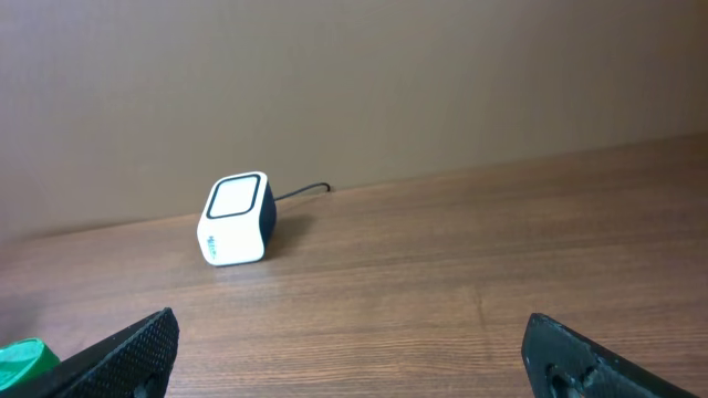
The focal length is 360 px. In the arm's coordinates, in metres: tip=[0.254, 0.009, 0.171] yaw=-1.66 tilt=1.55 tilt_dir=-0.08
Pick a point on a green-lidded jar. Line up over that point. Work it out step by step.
Green-lidded jar: at (28, 358)
Spot straight below the gripper: below the image
Offset right in the image ≈ -0.285 m
Offset up in the image ≈ 0.126 m
Image right, in the arm's axes = (cos(yaw), sin(yaw)) = (cos(-1.66), sin(-1.66)) = (-0.089, -0.996)
Image up, in the arm's axes = (-sin(yaw), cos(yaw)) = (0.996, -0.089)
Move = offset right × image right + offset up × image up = -0.285 × (-0.089, -0.996) + 0.126 × (0.996, -0.089) = (0.151, 0.273) m
Goal = tip + move = (0.254, 0.009) + (0.151, 0.273) = (0.405, 0.282) m
Length of the move = √(0.151² + 0.273²) = 0.312 m
Lined up before moving (within 0.02 m)? 0.312 ≥ 0.02, so no
